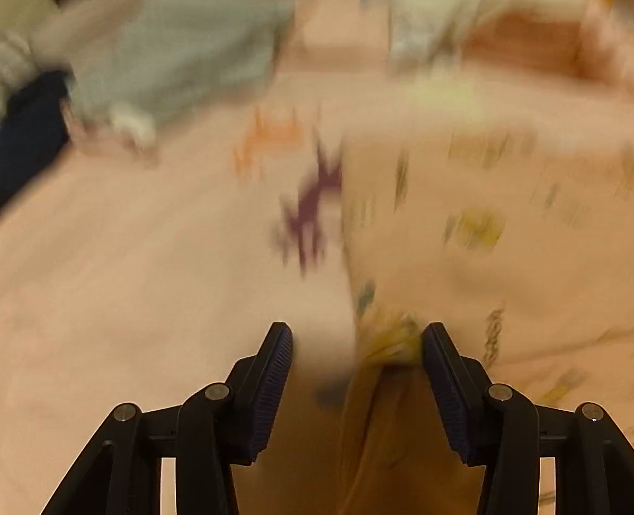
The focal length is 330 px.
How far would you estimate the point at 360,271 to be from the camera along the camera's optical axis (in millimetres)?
151

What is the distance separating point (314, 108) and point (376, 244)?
14.8 centimetres

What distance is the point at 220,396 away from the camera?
79mm

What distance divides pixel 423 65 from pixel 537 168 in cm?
18.1

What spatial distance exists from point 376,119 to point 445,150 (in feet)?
0.208

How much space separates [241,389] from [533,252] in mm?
149

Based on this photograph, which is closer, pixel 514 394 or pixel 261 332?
pixel 514 394

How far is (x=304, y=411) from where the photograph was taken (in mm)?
121

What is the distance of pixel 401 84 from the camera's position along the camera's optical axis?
0.255 meters

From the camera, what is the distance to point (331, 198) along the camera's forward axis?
194mm

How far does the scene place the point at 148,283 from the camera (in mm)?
169

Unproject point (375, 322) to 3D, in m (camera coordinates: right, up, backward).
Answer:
(0.024, -0.027, -0.134)

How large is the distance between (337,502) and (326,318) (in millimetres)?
80

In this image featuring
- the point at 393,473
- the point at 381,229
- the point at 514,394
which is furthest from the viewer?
the point at 381,229

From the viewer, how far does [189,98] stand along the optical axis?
0.942 feet

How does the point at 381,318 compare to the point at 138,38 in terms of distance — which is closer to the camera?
the point at 381,318

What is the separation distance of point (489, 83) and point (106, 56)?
0.471 m

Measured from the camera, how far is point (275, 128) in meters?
0.238

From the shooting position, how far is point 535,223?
0.155 meters

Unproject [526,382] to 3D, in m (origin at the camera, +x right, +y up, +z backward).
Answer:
(0.083, -0.052, -0.107)

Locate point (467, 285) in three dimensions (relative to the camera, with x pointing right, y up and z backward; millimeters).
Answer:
(67, -13, -136)

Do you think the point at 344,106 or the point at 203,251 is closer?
the point at 203,251

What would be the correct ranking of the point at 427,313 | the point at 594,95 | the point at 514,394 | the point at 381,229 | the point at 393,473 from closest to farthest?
the point at 514,394
the point at 393,473
the point at 427,313
the point at 381,229
the point at 594,95
